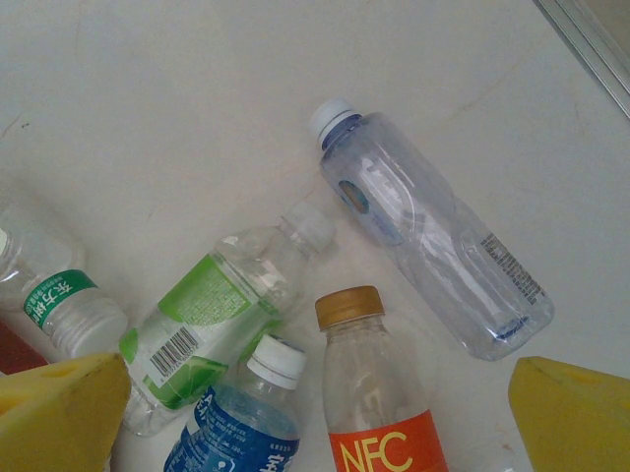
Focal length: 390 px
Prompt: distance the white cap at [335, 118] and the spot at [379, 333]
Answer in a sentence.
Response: In the real scene, the white cap at [335, 118] and the spot at [379, 333] are separated by 0.134 m, point to point.

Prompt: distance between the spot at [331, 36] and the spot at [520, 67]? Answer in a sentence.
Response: The distance from the spot at [331, 36] to the spot at [520, 67] is 0.144 m.

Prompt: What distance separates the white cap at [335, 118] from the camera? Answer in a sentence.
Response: The white cap at [335, 118] lies at roughly 0.243 m from the camera.

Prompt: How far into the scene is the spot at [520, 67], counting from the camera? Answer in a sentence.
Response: The estimated depth of the spot at [520, 67] from the camera is 0.283 m.

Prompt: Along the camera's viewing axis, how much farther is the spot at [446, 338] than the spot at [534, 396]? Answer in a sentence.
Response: The front-to-back separation from the spot at [534, 396] back to the spot at [446, 338] is 0.164 m.

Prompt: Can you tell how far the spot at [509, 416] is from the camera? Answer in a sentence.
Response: From the lens, the spot at [509, 416] is about 0.236 m away.

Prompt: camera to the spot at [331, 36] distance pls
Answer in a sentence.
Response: The distance from the camera to the spot at [331, 36] comes out to 0.304 m.

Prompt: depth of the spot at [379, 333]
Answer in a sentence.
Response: From the viewpoint of this photo, the spot at [379, 333] is 0.222 m away.

